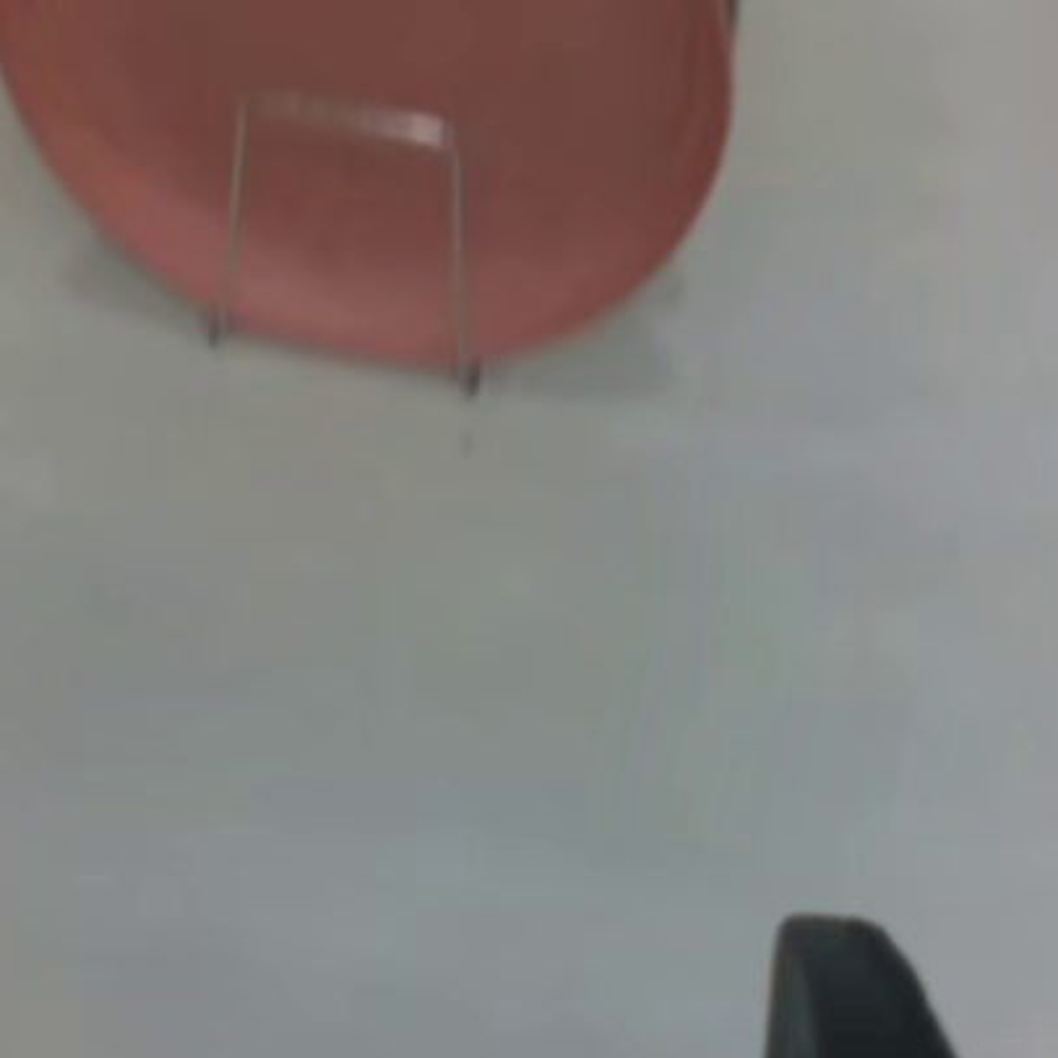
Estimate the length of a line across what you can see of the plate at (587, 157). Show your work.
Physical span ≈ 19.1 cm
Edges: (71, 196), (707, 196)
Span in pixels = 707 - 71 = 636 px
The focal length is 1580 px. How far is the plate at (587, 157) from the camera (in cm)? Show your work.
Distance = focal length × physical span / span in pixels = 1580 × 19.1 / 636 = 47.4 cm
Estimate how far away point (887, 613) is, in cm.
48.5
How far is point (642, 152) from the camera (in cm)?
47.5
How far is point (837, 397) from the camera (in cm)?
51.8
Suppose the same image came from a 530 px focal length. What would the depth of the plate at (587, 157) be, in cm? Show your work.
Distance = focal length × physical span / span in pixels = 530 × 19.1 / 636 = 15.9 cm
